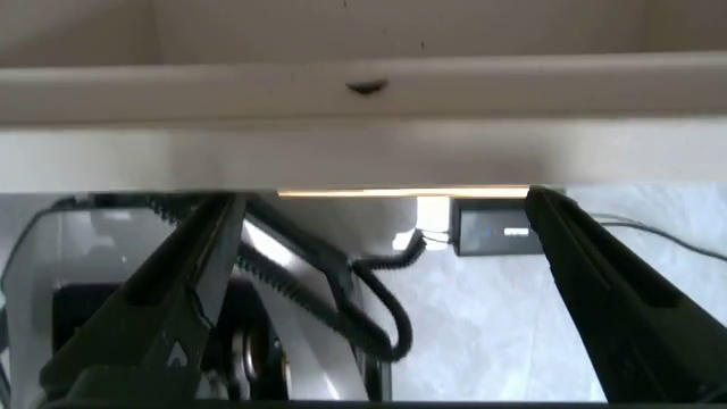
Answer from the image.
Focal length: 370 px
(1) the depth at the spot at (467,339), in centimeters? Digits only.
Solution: 80.5
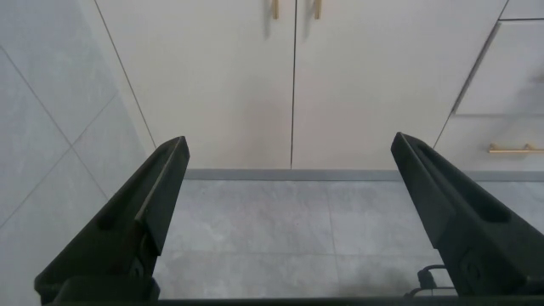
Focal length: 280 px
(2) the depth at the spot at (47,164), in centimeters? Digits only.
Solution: 47.6
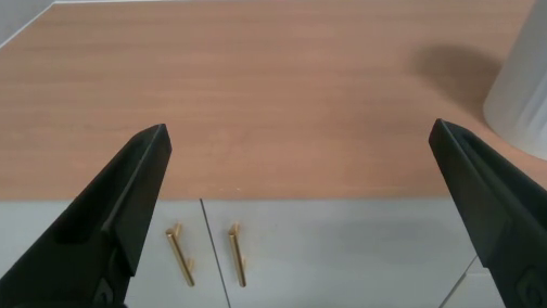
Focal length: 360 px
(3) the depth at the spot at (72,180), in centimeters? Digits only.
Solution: 40.8
